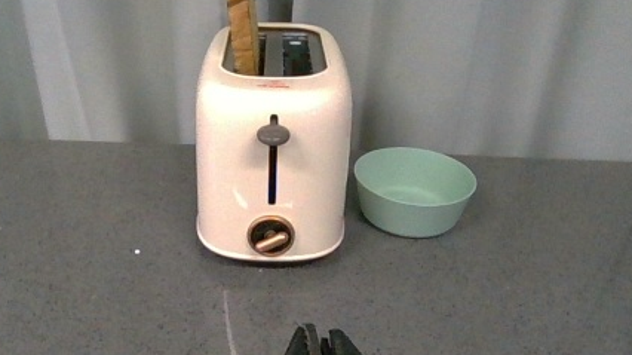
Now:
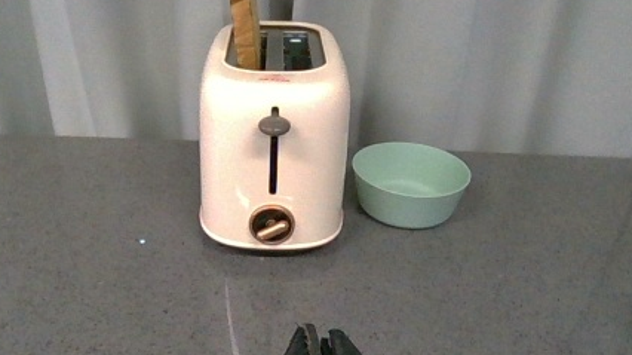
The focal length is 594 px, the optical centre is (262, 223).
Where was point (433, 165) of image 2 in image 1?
[437, 172]
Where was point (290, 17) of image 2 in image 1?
[289, 18]
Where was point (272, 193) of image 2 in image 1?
[271, 204]
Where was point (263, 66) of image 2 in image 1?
[261, 69]
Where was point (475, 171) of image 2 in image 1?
[480, 177]
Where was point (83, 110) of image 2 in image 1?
[78, 113]
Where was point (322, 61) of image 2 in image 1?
[323, 65]
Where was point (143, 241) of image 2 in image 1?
[138, 251]
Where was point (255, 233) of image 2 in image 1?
[254, 245]
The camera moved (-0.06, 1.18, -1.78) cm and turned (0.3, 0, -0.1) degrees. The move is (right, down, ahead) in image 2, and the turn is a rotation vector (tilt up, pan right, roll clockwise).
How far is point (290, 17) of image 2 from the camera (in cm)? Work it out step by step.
Same point in image 1: (289, 18)
Lens distortion: small
Corrected for the turn = (289, 18) rotated by (-0.3, 0, 0.1) degrees = (289, 22)
Parallax in y = 22 - 17 = 5 px, too small to triangulate
Depth by eye: about 68.0 cm
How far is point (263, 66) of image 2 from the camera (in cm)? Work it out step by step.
Same point in image 1: (261, 69)
Lens distortion: small
Corrected for the turn = (261, 69) rotated by (-0.3, 0, 0.1) degrees = (261, 72)
Parallax in y = 72 - 66 = 6 px, too small to triangulate
Depth by eye: about 54.6 cm
